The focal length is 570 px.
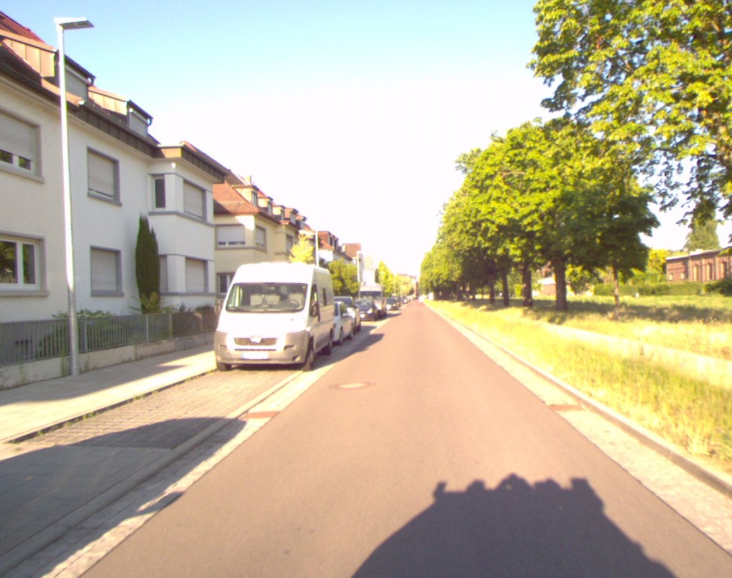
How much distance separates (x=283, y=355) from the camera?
39.2 feet

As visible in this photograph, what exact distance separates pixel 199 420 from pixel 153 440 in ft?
3.79

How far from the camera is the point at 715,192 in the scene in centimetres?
1634

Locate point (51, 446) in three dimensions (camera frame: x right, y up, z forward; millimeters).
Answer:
(-3698, -1897, 7213)

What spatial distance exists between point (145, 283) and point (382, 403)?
14.1m

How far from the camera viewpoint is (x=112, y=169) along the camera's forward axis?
20.4 metres

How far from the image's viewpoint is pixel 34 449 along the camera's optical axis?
7.00 m

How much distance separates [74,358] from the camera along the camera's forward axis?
39.5ft

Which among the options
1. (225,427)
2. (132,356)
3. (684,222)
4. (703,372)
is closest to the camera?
(225,427)

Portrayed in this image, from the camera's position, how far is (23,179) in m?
15.6

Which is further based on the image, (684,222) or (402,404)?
(684,222)

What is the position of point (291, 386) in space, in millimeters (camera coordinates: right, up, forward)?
(-1402, -1938, 11548)

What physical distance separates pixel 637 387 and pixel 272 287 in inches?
316

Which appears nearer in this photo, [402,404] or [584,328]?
[402,404]

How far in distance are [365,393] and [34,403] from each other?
17.4ft

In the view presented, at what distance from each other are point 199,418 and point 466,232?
1073 inches

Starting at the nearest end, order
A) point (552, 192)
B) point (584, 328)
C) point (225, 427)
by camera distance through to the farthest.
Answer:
point (225, 427) → point (584, 328) → point (552, 192)

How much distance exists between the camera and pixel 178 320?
64.9 feet

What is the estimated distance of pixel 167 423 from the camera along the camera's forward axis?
27.3 ft

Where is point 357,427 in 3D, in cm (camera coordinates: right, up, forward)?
(-7, -183, 758)

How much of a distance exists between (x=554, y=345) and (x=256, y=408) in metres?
9.68

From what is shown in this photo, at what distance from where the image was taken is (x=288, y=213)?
51661 millimetres

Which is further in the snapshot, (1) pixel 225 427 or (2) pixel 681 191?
(2) pixel 681 191
